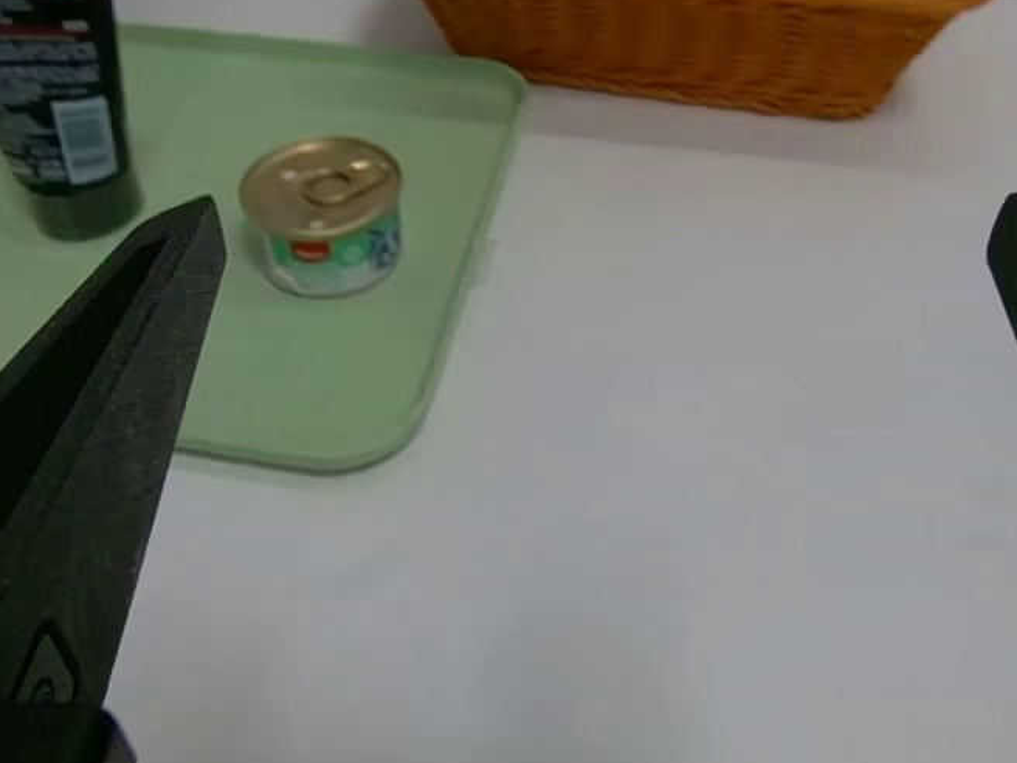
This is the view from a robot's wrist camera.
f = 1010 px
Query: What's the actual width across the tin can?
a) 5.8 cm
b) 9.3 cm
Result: a)
